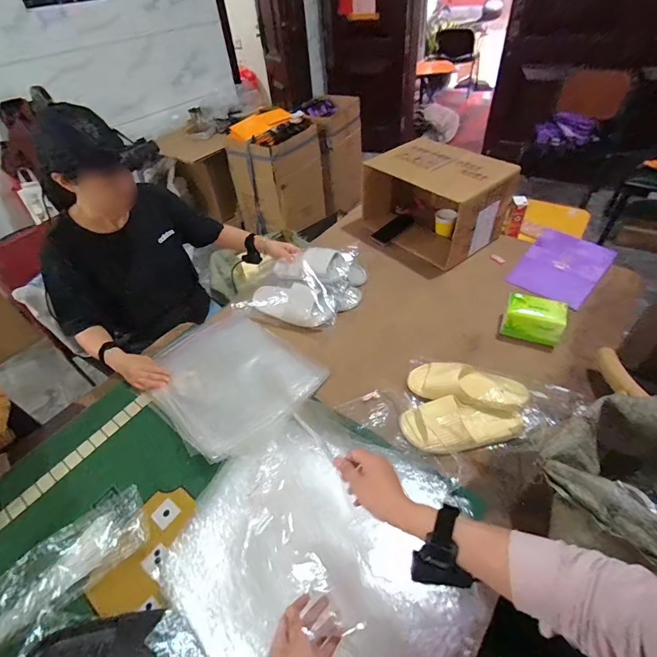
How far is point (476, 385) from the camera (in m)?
0.78
